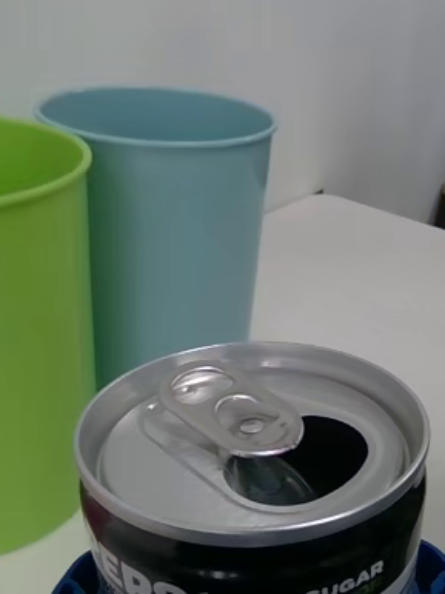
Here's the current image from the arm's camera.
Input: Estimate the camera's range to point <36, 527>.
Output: 36.7 cm
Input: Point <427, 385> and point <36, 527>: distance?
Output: 35.1 cm
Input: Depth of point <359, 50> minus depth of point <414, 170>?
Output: -35.9 cm
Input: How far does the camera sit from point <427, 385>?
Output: 53.8 cm
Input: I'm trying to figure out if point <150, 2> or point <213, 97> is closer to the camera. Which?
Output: point <213, 97>
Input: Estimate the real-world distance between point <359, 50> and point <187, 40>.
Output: 38.8 cm
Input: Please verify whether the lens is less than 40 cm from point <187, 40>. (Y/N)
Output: N
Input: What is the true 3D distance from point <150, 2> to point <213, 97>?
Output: 17.4 cm
